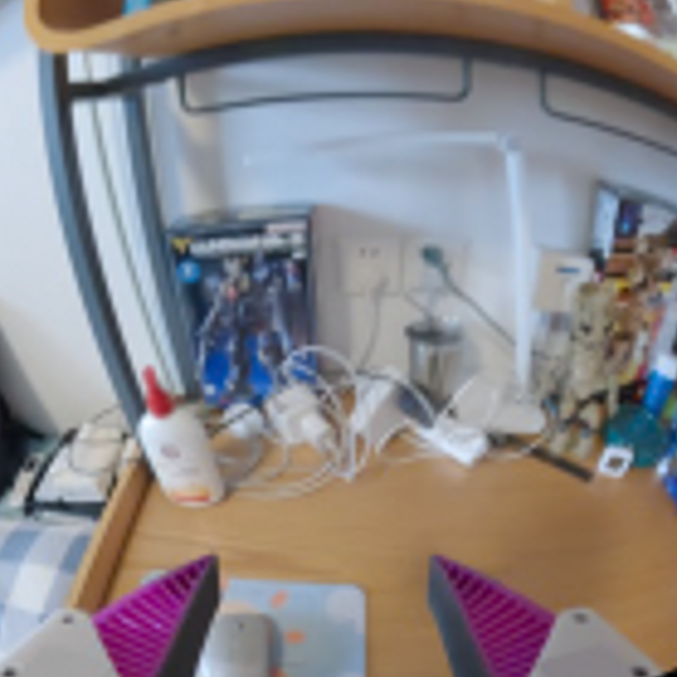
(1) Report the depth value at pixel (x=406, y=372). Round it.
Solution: 69 centimeters
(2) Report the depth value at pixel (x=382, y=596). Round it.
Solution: 39 centimeters
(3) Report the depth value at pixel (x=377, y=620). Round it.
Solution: 36 centimeters
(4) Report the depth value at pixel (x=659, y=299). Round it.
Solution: 52 centimeters
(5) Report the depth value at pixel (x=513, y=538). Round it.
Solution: 43 centimeters
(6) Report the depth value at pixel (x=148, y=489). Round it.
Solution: 52 centimeters
